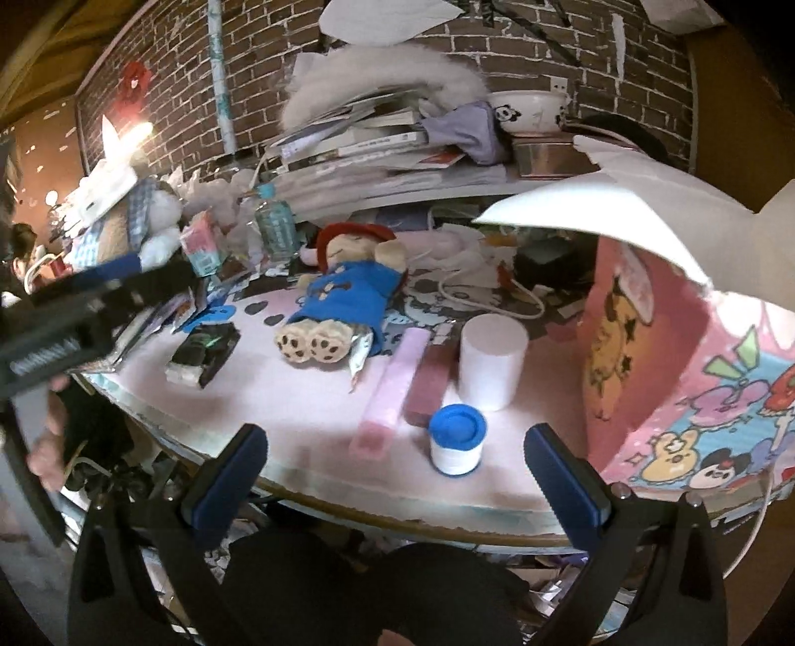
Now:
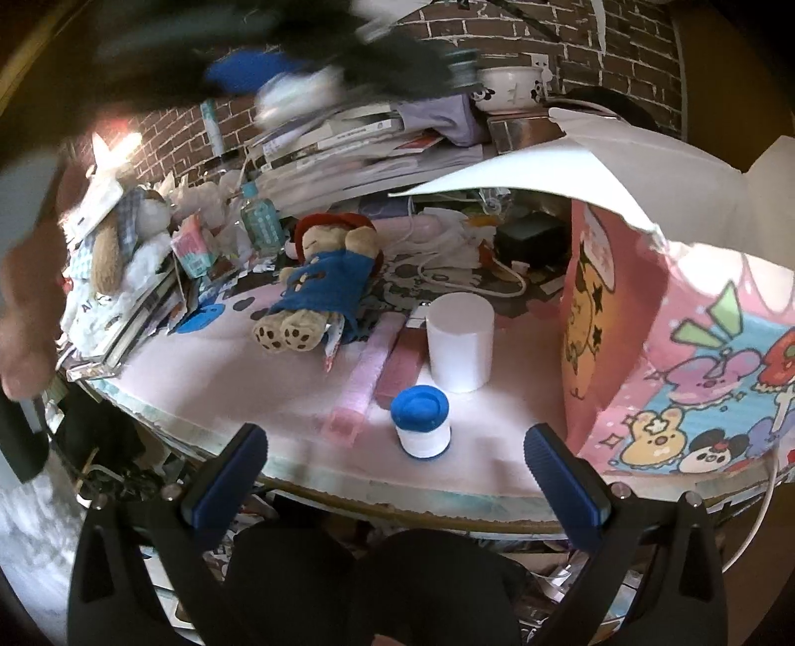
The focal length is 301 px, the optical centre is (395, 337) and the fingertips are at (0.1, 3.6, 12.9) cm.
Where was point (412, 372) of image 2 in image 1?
[442, 390]
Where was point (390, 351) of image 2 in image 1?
[417, 367]
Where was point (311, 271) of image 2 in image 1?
[337, 280]
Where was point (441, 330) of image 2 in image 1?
[477, 350]
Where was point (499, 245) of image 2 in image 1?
[519, 267]
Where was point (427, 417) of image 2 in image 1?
[464, 435]
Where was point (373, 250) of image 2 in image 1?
[403, 265]
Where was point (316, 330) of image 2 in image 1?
[345, 342]
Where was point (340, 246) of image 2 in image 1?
[367, 258]
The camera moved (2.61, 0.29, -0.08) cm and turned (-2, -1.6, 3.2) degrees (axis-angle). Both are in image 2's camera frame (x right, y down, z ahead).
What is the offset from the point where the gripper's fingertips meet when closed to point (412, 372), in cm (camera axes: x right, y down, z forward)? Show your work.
Match in image 1: (442, 390)
Lens distortion: small
Without the rotation = (442, 390) rotated by (2, 1.6, -3.2) degrees = (453, 377)
Parallax in x = 453 − 412 = 41 px
Pixels from centre = 453 − 395 = 58 px
Depth = (focal length × move right − pixels from centre × move ahead) / parallax = (301 × 2.61 − 58 × (-0.08)) / 41 = (785.61 − (-4.64)) / 41 = 790.25 / 41 = 19.3 cm
Right of the camera = (x − centre x) × depth / focal length = (412 − 395) × 19.3 / 301 = 1.1 cm
Down from the camera = (y − centre y) × depth / focal length = (372 − 337) × 19.3 / 301 = 2.2 cm
From the fingertips = (right, down, depth) − fingertips = (1.1, 2.2, 19.3) − (0.1, 3.6, 12.9) = (1.0, -1.4, 6.4) cm
If I closed now, would that point be between the fingertips? no
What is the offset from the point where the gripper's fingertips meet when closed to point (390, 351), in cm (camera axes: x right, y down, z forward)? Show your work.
Match in image 1: (417, 367)
Lens distortion: small
Without the rotation = (417, 367) rotated by (2, 1.6, -3.2) degrees = (427, 355)
Parallax in x = 427 − 390 = 37 px
Pixels from centre = 427 − 395 = 32 px
Depth = (focal length × move right − pixels from centre × move ahead) / parallax = (301 × 2.61 − 32 × (-0.08)) / 37 = (785.61 − (-2.56)) / 37 = 788.17 / 37 = 21.3 cm
Right of the camera = (x − centre x) × depth / focal length = (390 − 395) × 21.3 / 301 = -0.4 cm
Down from the camera = (y − centre y) × depth / focal length = (351 − 337) × 21.3 / 301 = 1.0 cm
From the fingertips = (right, down, depth) − fingertips = (-0.4, 1.0, 21.3) − (0.1, 3.6, 12.9) = (-0.5, -2.6, 8.4) cm
If I closed now, would that point be between the fingertips? no
